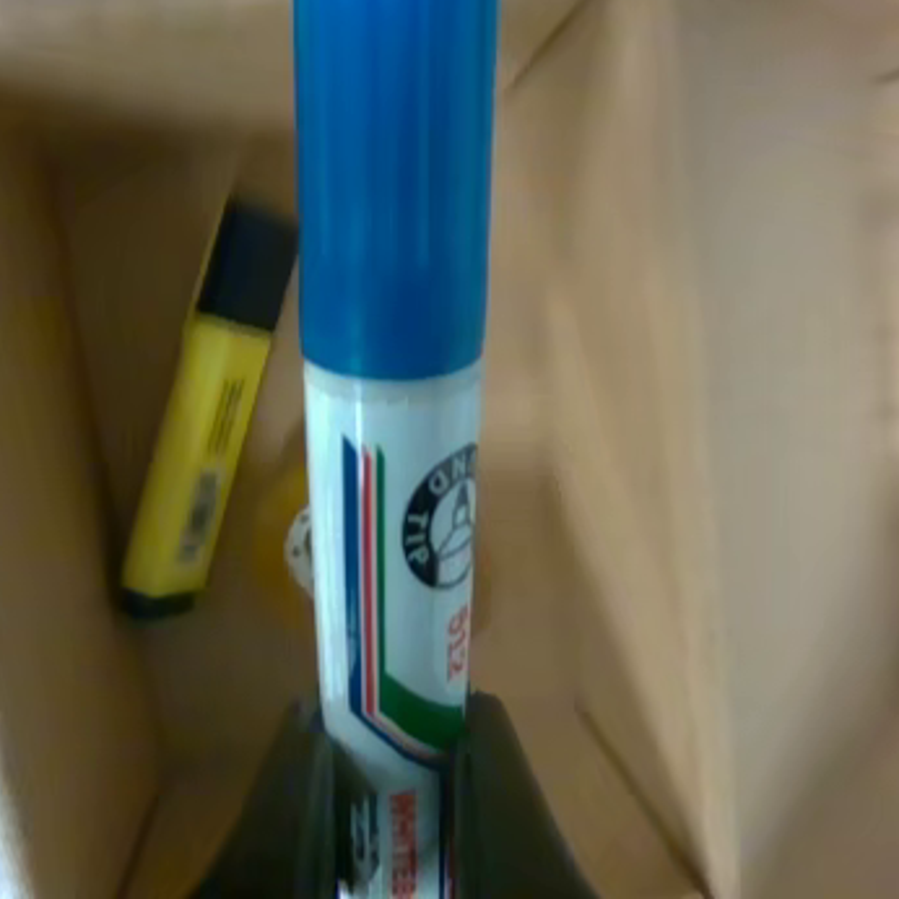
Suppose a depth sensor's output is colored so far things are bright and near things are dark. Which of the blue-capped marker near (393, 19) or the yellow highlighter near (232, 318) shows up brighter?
The yellow highlighter.

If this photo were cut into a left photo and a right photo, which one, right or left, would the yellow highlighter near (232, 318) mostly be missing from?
Right.

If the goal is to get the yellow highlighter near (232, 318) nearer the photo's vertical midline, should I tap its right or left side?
Left.

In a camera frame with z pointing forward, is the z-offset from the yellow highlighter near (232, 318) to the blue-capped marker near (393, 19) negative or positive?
Negative.

